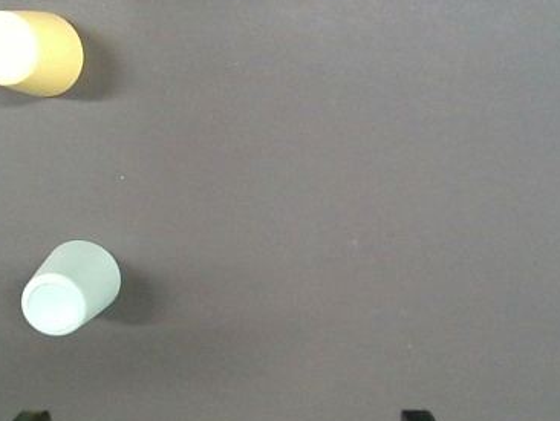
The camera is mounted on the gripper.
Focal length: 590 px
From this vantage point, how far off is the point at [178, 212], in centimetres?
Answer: Approximately 57.0 centimetres.
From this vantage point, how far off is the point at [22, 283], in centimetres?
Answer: Approximately 57.9 centimetres.
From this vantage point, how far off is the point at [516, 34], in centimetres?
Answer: Approximately 54.7 centimetres.
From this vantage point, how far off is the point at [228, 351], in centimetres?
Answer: Approximately 59.9 centimetres.
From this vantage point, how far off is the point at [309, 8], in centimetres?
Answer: Approximately 53.7 centimetres.
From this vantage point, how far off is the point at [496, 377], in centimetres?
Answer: Approximately 61.3 centimetres.
